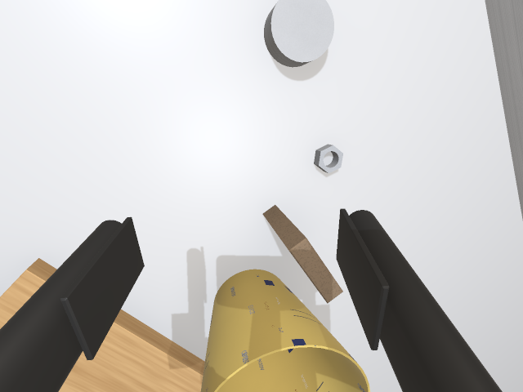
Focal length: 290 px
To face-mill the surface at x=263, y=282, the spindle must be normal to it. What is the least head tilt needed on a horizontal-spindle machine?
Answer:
9 deg
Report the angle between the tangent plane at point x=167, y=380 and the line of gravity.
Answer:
90 deg
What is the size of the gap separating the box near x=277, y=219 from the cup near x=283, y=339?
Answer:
12 mm
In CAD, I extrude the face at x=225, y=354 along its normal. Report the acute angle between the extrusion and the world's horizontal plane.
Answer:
8 deg
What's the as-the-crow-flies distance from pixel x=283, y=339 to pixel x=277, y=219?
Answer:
86 mm
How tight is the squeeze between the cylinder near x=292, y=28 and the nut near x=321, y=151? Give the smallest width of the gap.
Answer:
62 mm
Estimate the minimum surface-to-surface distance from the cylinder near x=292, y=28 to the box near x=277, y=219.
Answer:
105 mm
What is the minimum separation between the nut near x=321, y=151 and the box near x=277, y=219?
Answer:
45 mm
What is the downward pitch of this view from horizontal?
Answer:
71 deg
